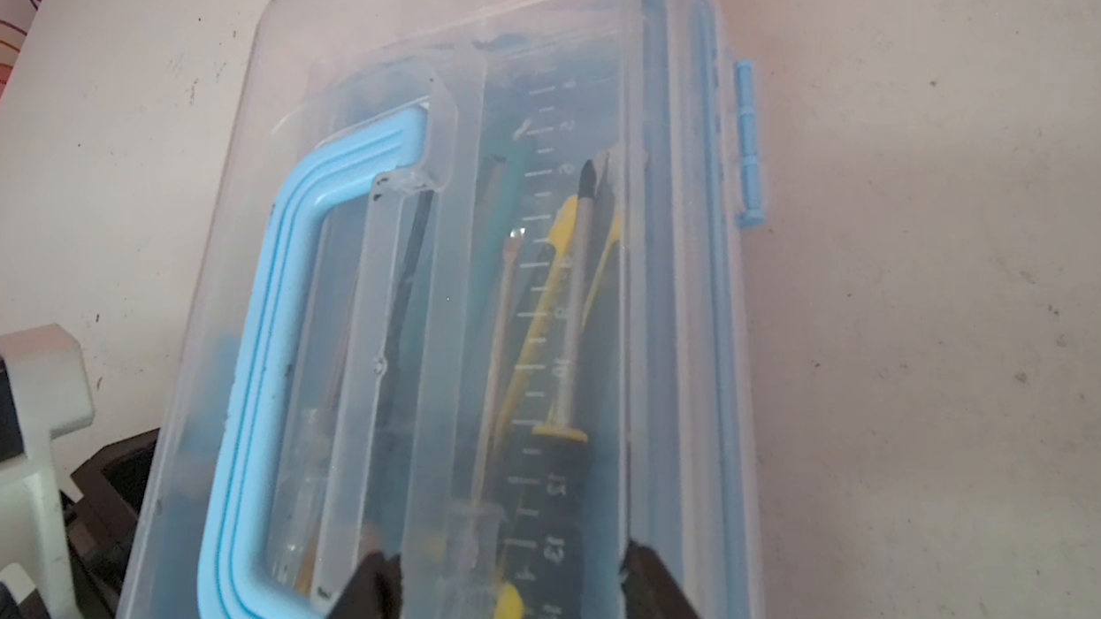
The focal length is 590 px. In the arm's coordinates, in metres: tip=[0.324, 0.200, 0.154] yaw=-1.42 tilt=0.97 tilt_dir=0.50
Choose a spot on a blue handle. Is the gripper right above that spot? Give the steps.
Blue handle: pixel (380, 148)
Going straight down, the gripper lands at: (666, 549)
Error right in the picture ≈ -0.047 m
Error up in the picture ≈ 0.103 m
Picture right, in the arm's axes = (cos(yaw), sin(yaw)) = (cos(-1.42), sin(-1.42)) = (0.150, -0.989)
Picture up, in the arm's axes = (-sin(yaw), cos(yaw)) = (0.989, 0.150)
Move = error right * picture right + error up * picture up = -0.047 * (0.150, -0.989) + 0.103 * (0.989, 0.150) = (0.095, 0.062) m
Target = tip + move = (0.324, 0.200) + (0.095, 0.062) = (0.419, 0.262) m
Distance to move = sqrt(0.095^2 + 0.062^2) = 0.113 m
Lined up (within 0.02 m)? 0.113 >= 0.02, so no
